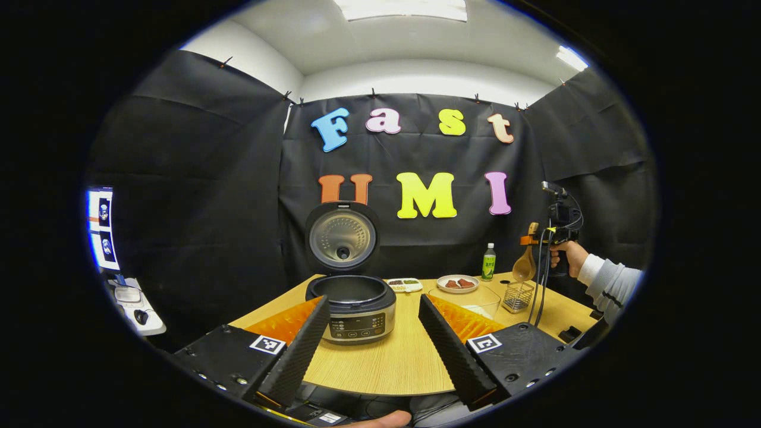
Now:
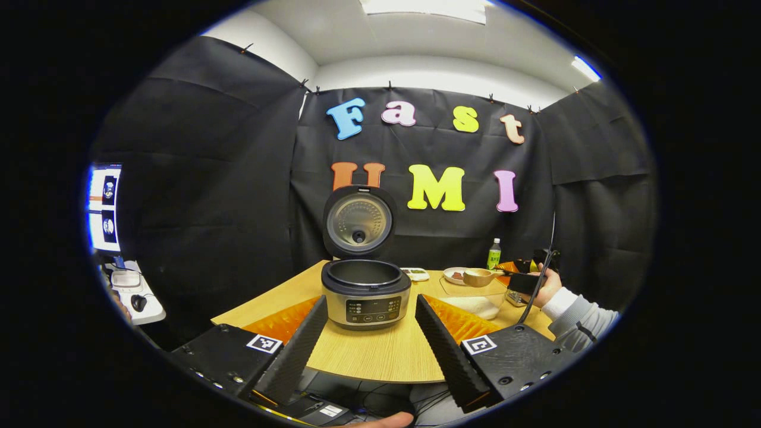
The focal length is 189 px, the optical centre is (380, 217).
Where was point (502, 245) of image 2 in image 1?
[497, 250]
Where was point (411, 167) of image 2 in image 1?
[399, 176]
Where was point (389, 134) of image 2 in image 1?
[374, 143]
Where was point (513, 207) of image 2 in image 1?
[506, 209]
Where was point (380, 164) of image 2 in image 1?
[367, 175]
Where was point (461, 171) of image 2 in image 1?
[450, 176]
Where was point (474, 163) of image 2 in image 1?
[463, 167]
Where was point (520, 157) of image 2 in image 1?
[510, 157]
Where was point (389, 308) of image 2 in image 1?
[373, 325]
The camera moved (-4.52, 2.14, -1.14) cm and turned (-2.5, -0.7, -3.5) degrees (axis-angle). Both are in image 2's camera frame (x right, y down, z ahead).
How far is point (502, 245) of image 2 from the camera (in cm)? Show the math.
Same point in image 1: (497, 250)
Lens distortion: too large to triangulate
Depth ≈ 99.7 cm
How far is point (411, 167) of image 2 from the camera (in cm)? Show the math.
Same point in image 1: (399, 176)
Lens distortion: too large to triangulate
Depth ≈ 106.4 cm
